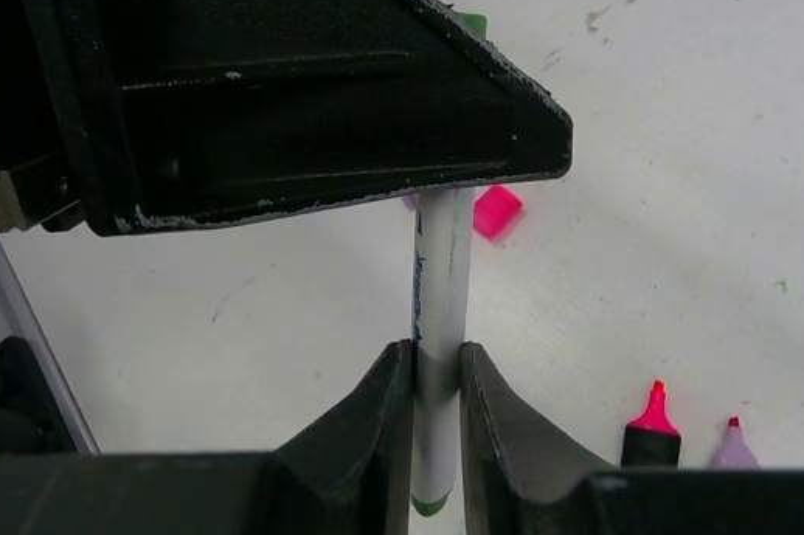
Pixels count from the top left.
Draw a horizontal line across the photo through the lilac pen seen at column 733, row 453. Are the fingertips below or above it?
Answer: above
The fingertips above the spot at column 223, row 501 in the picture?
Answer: yes
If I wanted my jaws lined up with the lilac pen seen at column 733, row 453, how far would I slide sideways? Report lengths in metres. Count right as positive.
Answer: +0.14
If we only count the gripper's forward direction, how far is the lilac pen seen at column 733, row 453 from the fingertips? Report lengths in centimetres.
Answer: 4
